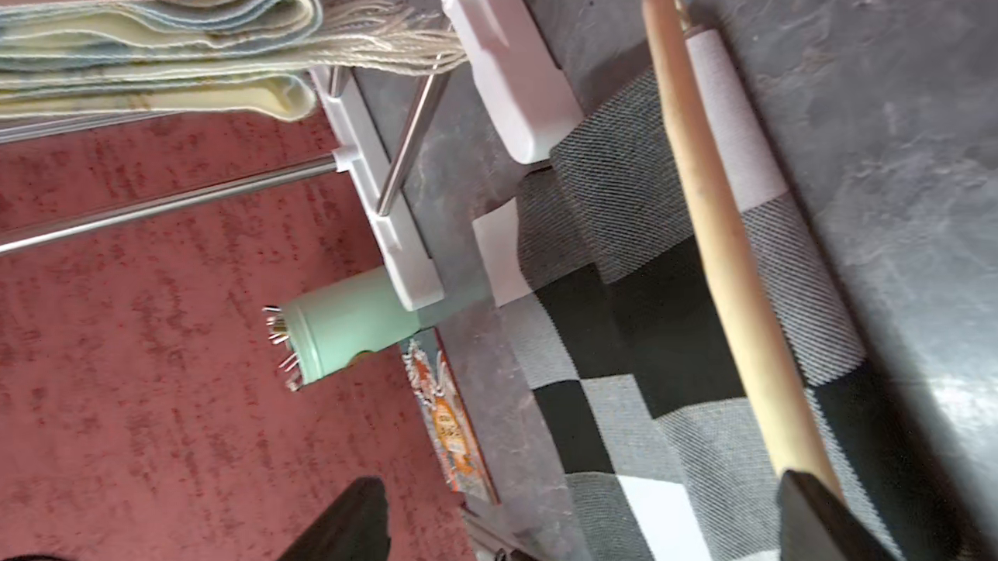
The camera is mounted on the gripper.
the plaid scarf at 81,36 less than 20cm from the end effector fingertips
Reply YES or NO.
NO

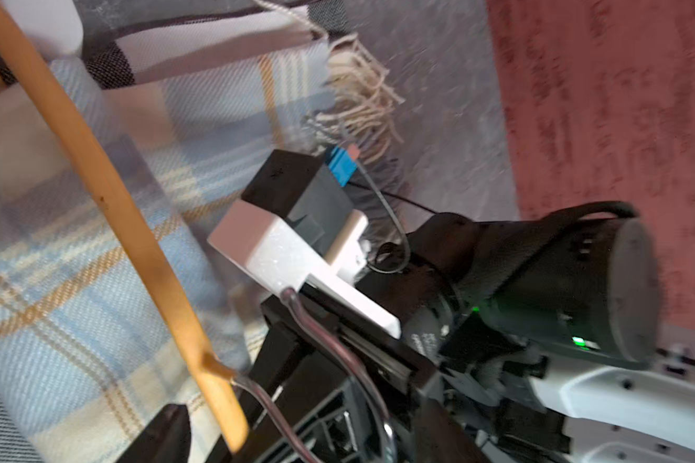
the hook at 375,401 less than 3cm from the end effector fingertips
Reply YES or NO.
NO

